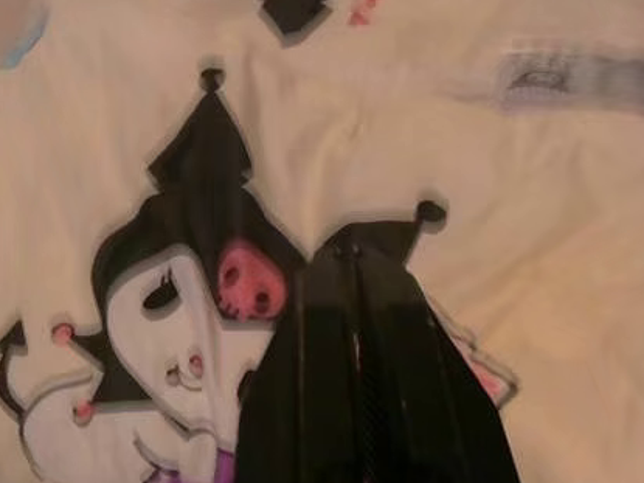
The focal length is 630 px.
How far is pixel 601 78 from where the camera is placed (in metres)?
0.418

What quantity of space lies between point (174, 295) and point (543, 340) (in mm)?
176

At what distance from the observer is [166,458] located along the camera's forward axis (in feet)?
0.918

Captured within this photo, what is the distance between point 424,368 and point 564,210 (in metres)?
0.286

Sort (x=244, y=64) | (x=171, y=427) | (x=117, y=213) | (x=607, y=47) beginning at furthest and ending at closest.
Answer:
(x=607, y=47)
(x=244, y=64)
(x=117, y=213)
(x=171, y=427)

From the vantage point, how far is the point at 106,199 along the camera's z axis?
0.342 m

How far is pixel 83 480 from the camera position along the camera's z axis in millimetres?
285

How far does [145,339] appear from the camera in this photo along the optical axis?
0.299m

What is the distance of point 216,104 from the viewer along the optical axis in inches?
14.73

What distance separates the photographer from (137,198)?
342 millimetres

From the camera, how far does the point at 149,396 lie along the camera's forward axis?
28.7 centimetres

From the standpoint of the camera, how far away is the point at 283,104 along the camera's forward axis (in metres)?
0.391

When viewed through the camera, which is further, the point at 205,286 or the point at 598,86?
the point at 598,86

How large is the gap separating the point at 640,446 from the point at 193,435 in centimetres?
18.7

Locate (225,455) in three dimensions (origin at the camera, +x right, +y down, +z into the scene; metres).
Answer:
(-0.042, 0.093, 0.279)

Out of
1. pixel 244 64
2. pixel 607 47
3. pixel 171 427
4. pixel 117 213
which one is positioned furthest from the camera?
pixel 607 47

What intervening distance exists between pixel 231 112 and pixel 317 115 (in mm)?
56

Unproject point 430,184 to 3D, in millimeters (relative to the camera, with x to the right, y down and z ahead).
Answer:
(59, -32, 351)

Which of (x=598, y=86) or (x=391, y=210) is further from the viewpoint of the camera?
(x=598, y=86)

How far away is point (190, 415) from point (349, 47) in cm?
36.3

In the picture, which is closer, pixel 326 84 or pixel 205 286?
pixel 205 286

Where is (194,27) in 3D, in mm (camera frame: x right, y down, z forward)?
(-85, -142, 404)

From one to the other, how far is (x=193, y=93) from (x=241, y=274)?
0.128m
